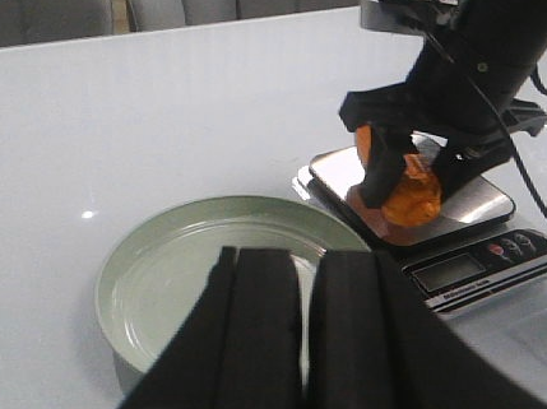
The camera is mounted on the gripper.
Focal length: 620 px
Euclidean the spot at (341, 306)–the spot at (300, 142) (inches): 22.4
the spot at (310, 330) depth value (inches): 4.0
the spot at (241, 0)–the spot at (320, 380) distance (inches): 48.7
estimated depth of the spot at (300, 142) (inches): 26.0
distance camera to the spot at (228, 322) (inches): 3.6
